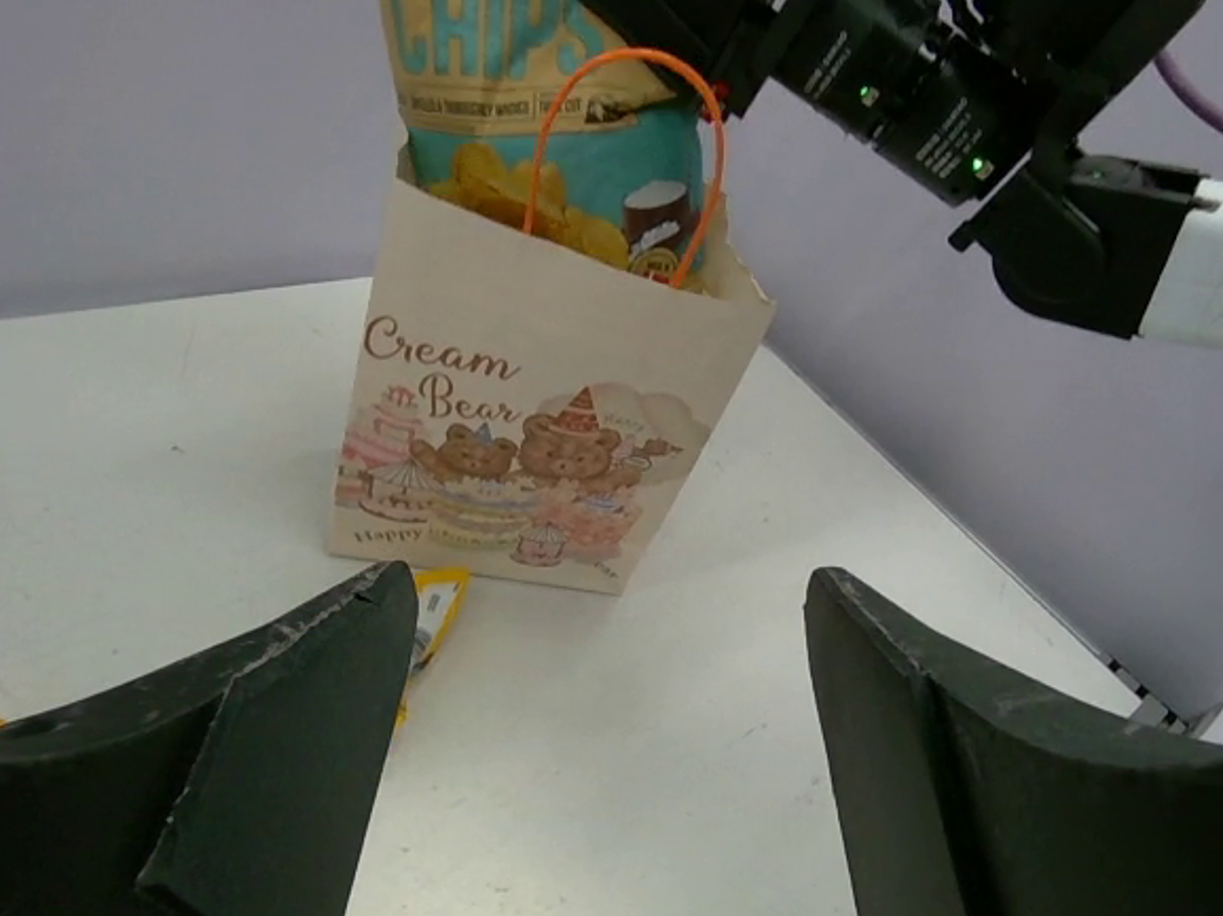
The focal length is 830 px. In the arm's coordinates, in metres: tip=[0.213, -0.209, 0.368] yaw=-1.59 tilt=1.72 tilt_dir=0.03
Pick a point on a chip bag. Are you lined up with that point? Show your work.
Chip bag: pixel (485, 47)
Where the gripper would land if lowered vertically: below the picture
Error right in the picture ~ -0.066 m
Error up in the picture ~ 0.304 m
Picture right, in the arm's axes = (cos(yaw), sin(yaw)) = (cos(-1.59), sin(-1.59)) = (-0.019, -1.000)
Picture up, in the arm's axes = (-sin(yaw), cos(yaw)) = (1.000, -0.019)
Move = error right * picture right + error up * picture up = -0.066 * (-0.019, -1.000) + 0.304 * (1.000, -0.019) = (0.305, 0.060) m
Goal = tip + move = (0.213, -0.209) + (0.305, 0.060) = (0.518, -0.149) m
Length of the move = sqrt(0.305**2 + 0.060**2) = 0.311 m
Lined up (within 0.02 m)? 0.311 >= 0.02, so no
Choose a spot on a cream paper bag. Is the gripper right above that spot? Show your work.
Cream paper bag: pixel (540, 396)
Where the gripper would land if lowered vertically: below the picture
Error right in the picture ~ 0.002 m
Error up in the picture ~ 0.277 m
Picture right, in the arm's axes = (cos(yaw), sin(yaw)) = (cos(-1.59), sin(-1.59)) = (-0.019, -1.000)
Picture up, in the arm's axes = (-sin(yaw), cos(yaw)) = (1.000, -0.019)
Move = error right * picture right + error up * picture up = 0.002 * (-0.019, -1.000) + 0.277 * (1.000, -0.019) = (0.277, -0.007) m
Goal = tip + move = (0.213, -0.209) + (0.277, -0.007) = (0.490, -0.216) m
Length of the move = sqrt(0.277**2 + (-0.007)**2) = 0.277 m
Lined up (within 0.02 m)? 0.277 >= 0.02, so no
